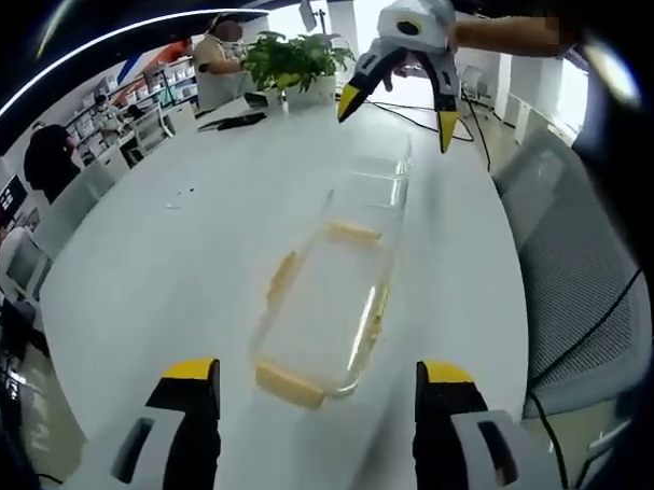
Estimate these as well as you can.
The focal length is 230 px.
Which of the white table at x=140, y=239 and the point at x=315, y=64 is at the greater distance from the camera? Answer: The point at x=315, y=64 is the farther one.
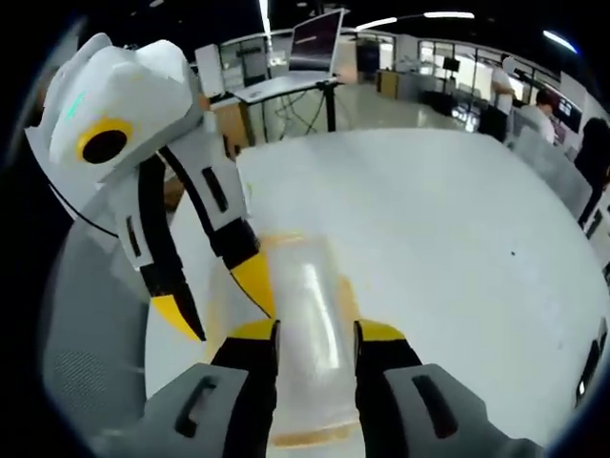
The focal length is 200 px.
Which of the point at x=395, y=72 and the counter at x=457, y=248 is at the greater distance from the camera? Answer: The point at x=395, y=72 is the farther one.
